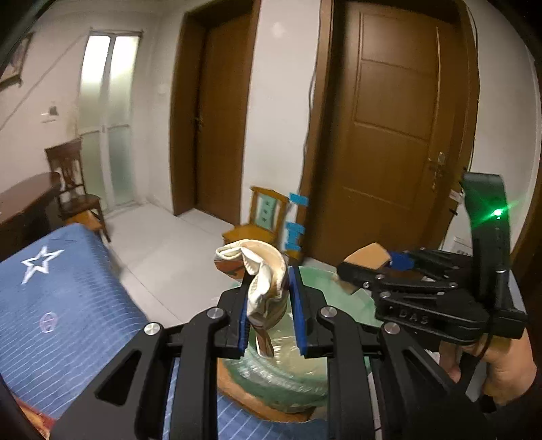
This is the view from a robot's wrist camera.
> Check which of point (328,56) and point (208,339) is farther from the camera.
point (328,56)
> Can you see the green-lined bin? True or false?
true
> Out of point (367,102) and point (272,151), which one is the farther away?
point (272,151)
